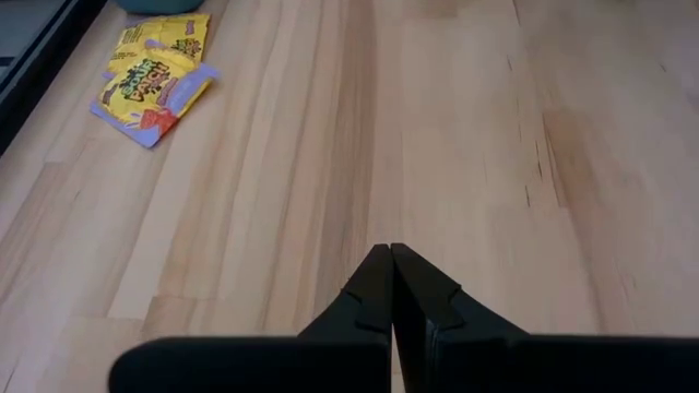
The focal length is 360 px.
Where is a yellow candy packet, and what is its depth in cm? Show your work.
Position in the image: (149, 94)
Opposite edges: (118, 129), (185, 55)
Size in pixels = sqrt((185 - 118)^2 + (129 - 55)^2) = 100 px
True size: about 7.8 cm
Depth = focal length * true size / size in pixels = 360 * 7.8 / 100 = 28.1 cm
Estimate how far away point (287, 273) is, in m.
0.195
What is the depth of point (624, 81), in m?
0.241
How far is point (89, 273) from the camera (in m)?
0.206
